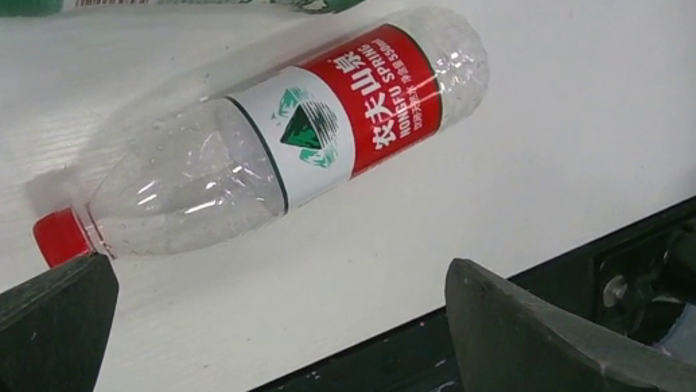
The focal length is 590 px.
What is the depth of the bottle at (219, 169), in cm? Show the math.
Real size: about 22.4 cm
Endpoints: (45, 257), (480, 40)
Size in pixels = sqrt((480 - 45)^2 + (257 - 40)^2) = 486 px
Distance from the camera = focal length * real size / size in pixels = 590 * 22.4 / 486 = 27.2 cm
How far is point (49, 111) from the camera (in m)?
0.262
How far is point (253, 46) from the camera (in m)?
0.295
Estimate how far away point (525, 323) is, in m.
0.097
